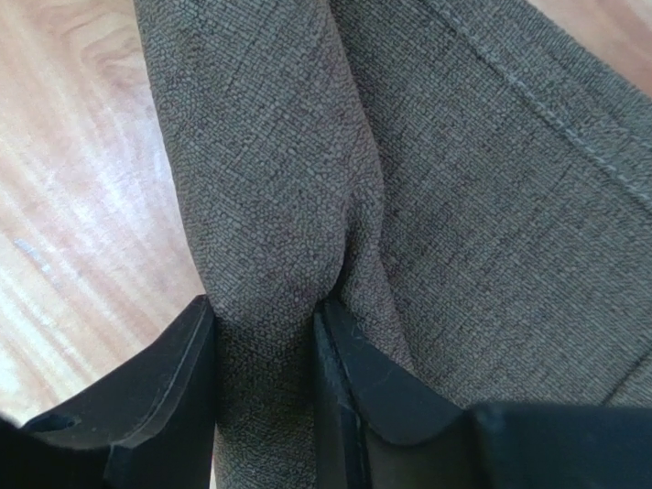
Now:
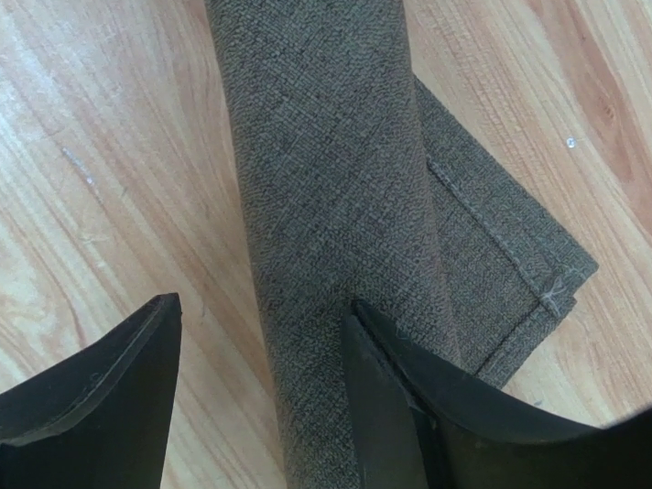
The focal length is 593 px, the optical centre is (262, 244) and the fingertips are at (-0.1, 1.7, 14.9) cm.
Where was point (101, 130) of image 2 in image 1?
[47, 218]
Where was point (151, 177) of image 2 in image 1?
[101, 257]
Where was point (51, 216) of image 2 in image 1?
[18, 307]
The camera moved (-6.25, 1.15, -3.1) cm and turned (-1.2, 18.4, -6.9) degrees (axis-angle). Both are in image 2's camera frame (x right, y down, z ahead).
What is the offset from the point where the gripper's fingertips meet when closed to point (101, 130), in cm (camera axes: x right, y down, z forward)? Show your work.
Match in image 1: (47, 218)
Lens distortion: small
Without the rotation = (47, 218) rotated by (1.2, -18.4, 6.9) degrees = (-200, 155)
Shift in x = -200 - 101 = -301 px
Pixels from centre = -200 - 262 = -462 px
Depth = (focal length * move right - pixels from centre * move ahead) / shift = (593 * (-6.25) - (-462) * (-3.1)) / (-301) = (-3706.25 - 1432.2) / (-301) = -5138.45 / (-301) = 17.1 cm
Right of the camera = (x - centre x) * depth / focal length = (101 - 262) * 17.1 / 593 = -4.6 cm
Down from the camera = (y - centre y) * depth / focal length = (130 - 244) * 17.1 / 593 = -3.3 cm
From the fingertips = (right, down, depth) - fingertips = (-4.6, -3.3, 17.1) - (-0.1, 1.7, 14.9) = (-4.5, -5.0, 2.2) cm
Would closing now pinch that exact spot? no
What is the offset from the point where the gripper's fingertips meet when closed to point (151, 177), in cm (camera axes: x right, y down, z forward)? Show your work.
Match in image 1: (101, 257)
Lens distortion: small
Without the rotation = (101, 257) rotated by (1.2, -18.4, 6.9) degrees = (-131, 210)
Shift in x = -131 - 151 = -282 px
Pixels from centre = -131 - 262 = -393 px
Depth = (focal length * move right - pixels from centre * move ahead) / shift = (593 * (-6.25) - (-393) * (-3.1)) / (-282) = (-3706.25 - 1218.3) / (-282) = -4924.55 / (-282) = 17.5 cm
Right of the camera = (x - centre x) * depth / focal length = (151 - 262) * 17.5 / 593 = -3.3 cm
Down from the camera = (y - centre y) * depth / focal length = (177 - 244) * 17.5 / 593 = -2.0 cm
From the fingertips = (right, down, depth) - fingertips = (-3.3, -2.0, 17.5) - (-0.1, 1.7, 14.9) = (-3.2, -3.7, 2.6) cm
Would closing now pinch that exact spot? no
